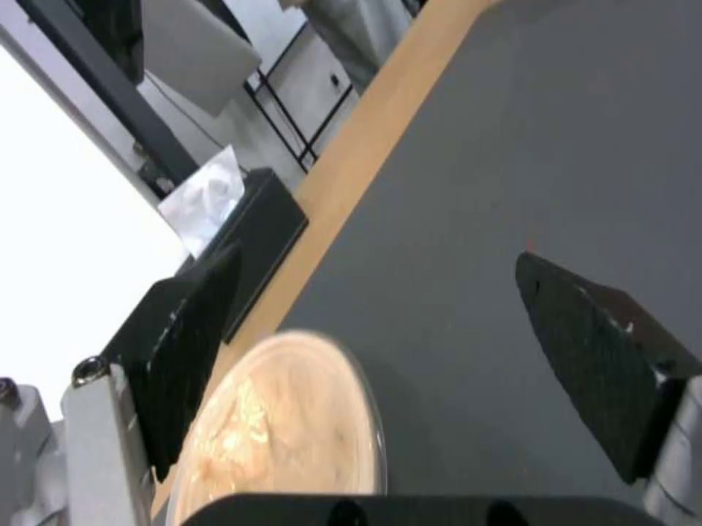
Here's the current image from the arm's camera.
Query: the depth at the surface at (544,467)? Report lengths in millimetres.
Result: 191mm
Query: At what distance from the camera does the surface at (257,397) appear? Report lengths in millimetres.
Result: 307mm
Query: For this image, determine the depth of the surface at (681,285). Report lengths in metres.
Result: 0.195m
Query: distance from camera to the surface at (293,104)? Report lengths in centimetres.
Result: 283.4cm
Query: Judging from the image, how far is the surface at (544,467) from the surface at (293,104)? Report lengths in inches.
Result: 113.9in
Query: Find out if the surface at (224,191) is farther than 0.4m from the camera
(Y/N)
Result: Y
